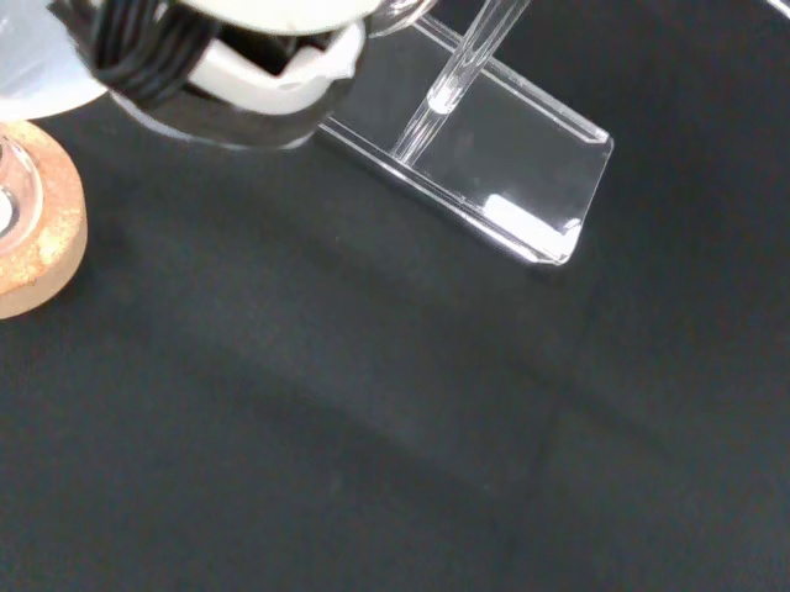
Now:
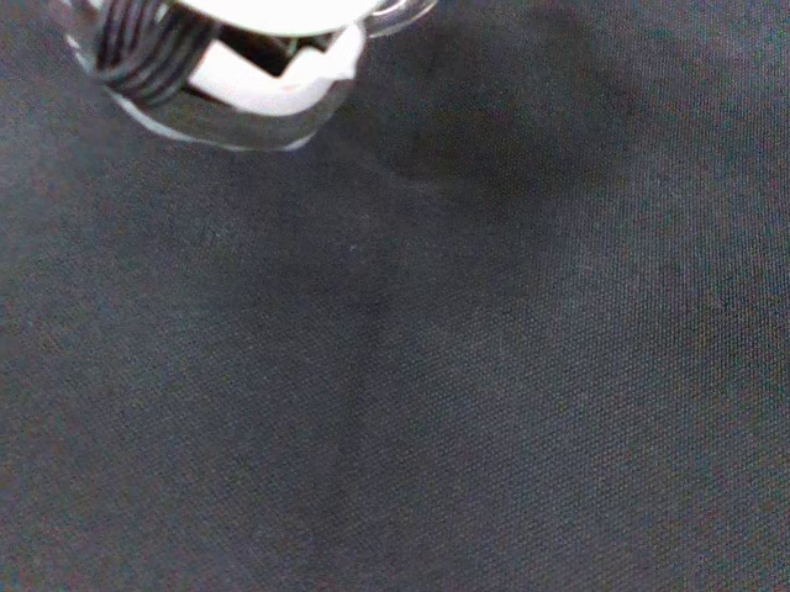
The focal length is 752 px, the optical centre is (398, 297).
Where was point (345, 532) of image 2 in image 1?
out of view
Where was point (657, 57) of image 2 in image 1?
[627, 504]
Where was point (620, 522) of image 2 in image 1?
out of view
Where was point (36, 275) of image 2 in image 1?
[362, 566]
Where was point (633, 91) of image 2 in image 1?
[614, 521]
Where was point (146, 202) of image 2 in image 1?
[408, 537]
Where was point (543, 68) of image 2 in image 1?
[579, 499]
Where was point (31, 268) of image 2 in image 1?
[360, 561]
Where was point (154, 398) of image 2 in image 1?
out of view
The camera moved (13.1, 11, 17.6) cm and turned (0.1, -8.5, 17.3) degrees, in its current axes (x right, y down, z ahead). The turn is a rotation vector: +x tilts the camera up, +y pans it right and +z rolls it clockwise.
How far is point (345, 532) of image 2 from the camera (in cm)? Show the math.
In image 1: out of view, so can't triangulate
Estimated depth ≈ 12.5 cm
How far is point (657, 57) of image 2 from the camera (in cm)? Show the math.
In image 1: (627, 504)
Lens distortion: small
Without the rotation = (627, 504) rotated by (-0.1, 8.5, -17.3) degrees = (811, 419)
Parallax in y = 419 - 57 = 362 px
Pixels from centre = 419 - 297 = 122 px
Depth = (focal length · move down - pixels from centre · move ahead) / parallax = (752 · 11 - 122 · 17.6) / 362 = (8272 - 2147.2) / 362 = 6124.8 / 362 = 16.9 cm
